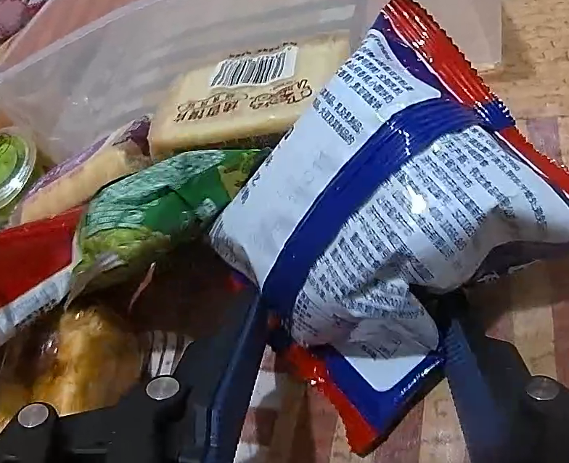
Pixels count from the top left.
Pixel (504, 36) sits 6.9 inches from the camera.
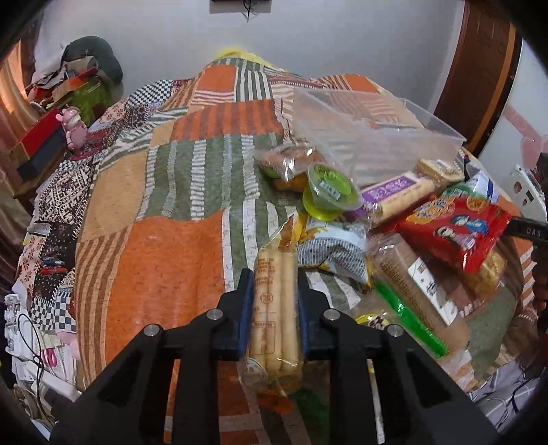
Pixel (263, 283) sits 3.9 inches from the camera.
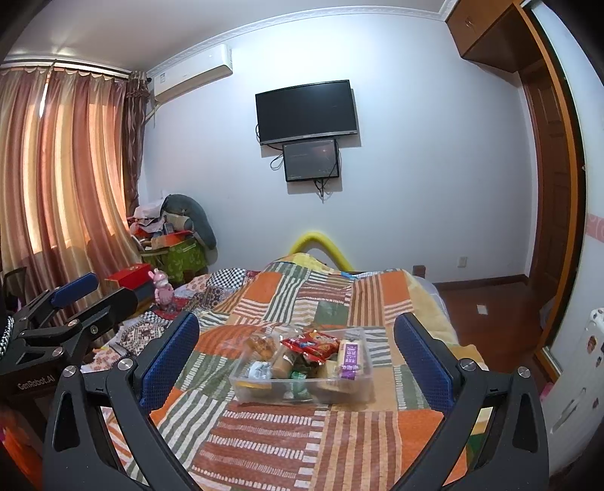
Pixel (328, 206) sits 68.3 inches from the camera.
